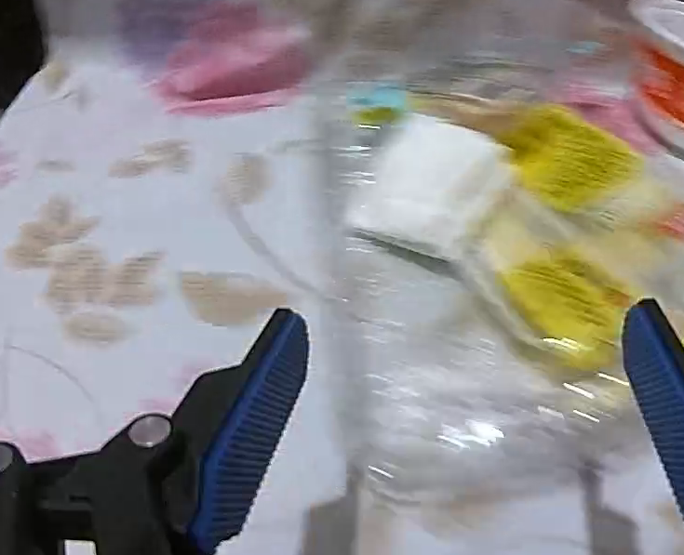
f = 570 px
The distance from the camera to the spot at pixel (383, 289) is 239 millimeters.
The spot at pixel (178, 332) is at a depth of 234 millimeters.
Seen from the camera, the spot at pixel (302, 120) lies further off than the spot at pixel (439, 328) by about 122 millimeters.
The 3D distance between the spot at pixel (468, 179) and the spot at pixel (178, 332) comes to 139 millimeters.
